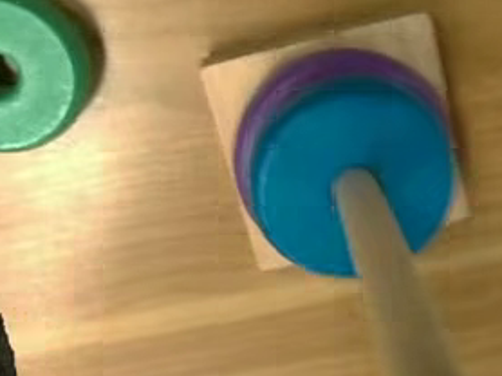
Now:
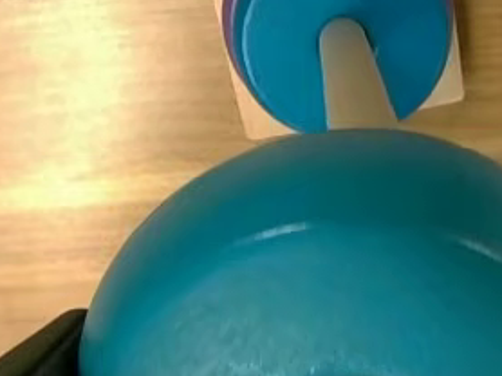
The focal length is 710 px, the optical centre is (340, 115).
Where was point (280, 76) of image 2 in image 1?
[298, 227]
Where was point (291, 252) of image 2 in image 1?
moved
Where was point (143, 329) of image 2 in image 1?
moved
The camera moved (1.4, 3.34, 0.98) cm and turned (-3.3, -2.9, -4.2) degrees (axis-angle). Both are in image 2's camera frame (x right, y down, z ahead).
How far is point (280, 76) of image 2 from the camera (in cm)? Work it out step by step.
Same point in image 1: (298, 227)
Lens distortion: small
Without the rotation = (298, 227) rotated by (3.3, 2.9, 4.2) degrees = (328, 183)
Parallax in y = 183 - 76 = 107 px
Pixels from centre = 183 - 115 = 68 px
Depth = (focal length · move down - pixels from centre · move ahead) / parallax = (710 · 3.34 - 68 · 0.98) / 107 = (2371.4 - 66.64) / 107 = 2304.76 / 107 = 21.5 cm
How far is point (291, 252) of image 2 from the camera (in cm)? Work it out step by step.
Same point in image 1: it moved, so can't triangulate
Depth ≈ 6.7 cm
